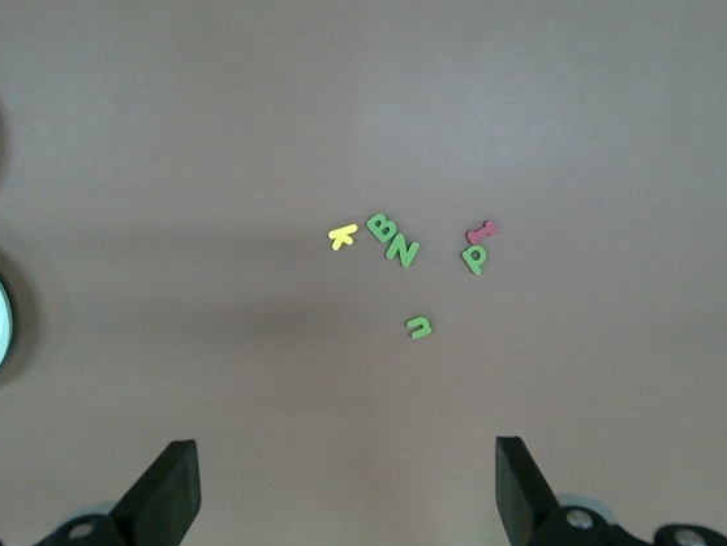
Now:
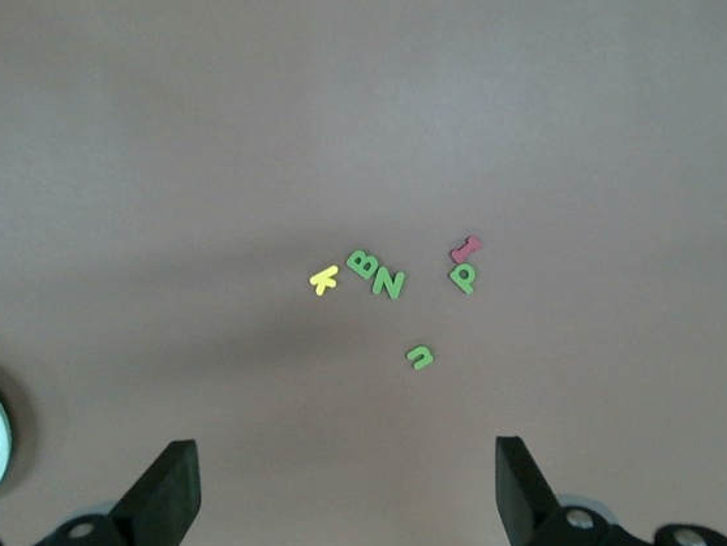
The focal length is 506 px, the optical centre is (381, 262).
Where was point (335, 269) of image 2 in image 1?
[355, 227]
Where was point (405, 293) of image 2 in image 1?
[417, 263]
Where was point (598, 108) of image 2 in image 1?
[631, 121]
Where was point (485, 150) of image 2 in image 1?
[517, 140]
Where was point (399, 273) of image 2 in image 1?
[414, 242]
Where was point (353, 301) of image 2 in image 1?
[366, 262]
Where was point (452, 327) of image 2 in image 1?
[455, 304]
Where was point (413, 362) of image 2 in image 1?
[411, 331]
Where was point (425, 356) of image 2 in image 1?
[424, 327]
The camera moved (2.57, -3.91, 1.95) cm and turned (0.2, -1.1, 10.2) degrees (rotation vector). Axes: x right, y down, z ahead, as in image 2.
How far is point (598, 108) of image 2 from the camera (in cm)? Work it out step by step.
In image 1: (631, 121)
Lens distortion: small
With the camera's turn undone = (631, 121) rotated by (-0.2, 1.1, -10.2) degrees = (614, 78)
Shift in y = 78 - 108 = -30 px
Pixels from centre = 78 - 262 = -184 px
Depth = (focal length * move down - pixels from centre * move ahead) / shift = (506 * (-3.91) - (-184) * 1.95) / (-30) = (-1978.46 - (-358.8)) / (-30) = -1619.66 / (-30) = 54.0 cm
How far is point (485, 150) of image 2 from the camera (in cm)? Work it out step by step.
In image 1: (517, 140)
Lens distortion: small
With the camera's turn undone = (517, 140) rotated by (-0.2, 1.1, -10.2) degrees = (504, 118)
Shift in y = 118 - 150 = -32 px
Pixels from centre = 118 - 262 = -144 px
Depth = (focal length * move down - pixels from centre * move ahead) / shift = (506 * (-3.91) - (-144) * 1.95) / (-32) = (-1978.46 - (-280.8)) / (-32) = -1697.66 / (-32) = 53.1 cm
